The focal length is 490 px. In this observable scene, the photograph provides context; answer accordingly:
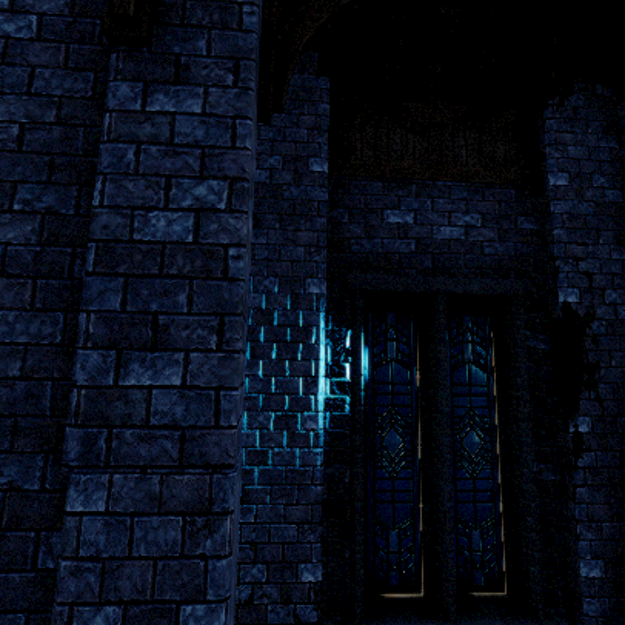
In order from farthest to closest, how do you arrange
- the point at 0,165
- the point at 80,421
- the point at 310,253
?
the point at 310,253
the point at 0,165
the point at 80,421

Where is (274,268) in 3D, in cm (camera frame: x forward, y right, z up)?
(566, -43, 54)

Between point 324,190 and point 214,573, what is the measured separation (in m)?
4.36

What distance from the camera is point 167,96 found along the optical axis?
266 centimetres

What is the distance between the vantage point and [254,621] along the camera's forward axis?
17.4ft

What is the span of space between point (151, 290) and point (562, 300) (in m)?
5.14

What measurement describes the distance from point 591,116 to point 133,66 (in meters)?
6.03

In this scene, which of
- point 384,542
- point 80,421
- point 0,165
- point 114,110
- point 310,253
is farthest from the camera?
point 384,542

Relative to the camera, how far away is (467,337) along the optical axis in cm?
642

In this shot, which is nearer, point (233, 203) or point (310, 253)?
point (233, 203)

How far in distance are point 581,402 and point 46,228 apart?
5.74 m

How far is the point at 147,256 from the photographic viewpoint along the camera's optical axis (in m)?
2.57

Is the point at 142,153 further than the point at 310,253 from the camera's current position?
No

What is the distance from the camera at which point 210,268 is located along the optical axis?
8.51ft

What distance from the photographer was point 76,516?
2415 millimetres

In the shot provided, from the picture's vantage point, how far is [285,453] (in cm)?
547

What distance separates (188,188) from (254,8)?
1.20 m

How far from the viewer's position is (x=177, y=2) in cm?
273

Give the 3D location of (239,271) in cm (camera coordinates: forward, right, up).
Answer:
(261, -39, 23)

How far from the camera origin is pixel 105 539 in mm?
2418

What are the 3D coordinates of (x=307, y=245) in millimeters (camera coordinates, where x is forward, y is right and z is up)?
(5719, -60, 813)

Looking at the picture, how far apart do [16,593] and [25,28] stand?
3207mm

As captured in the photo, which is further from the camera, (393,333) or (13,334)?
(393,333)
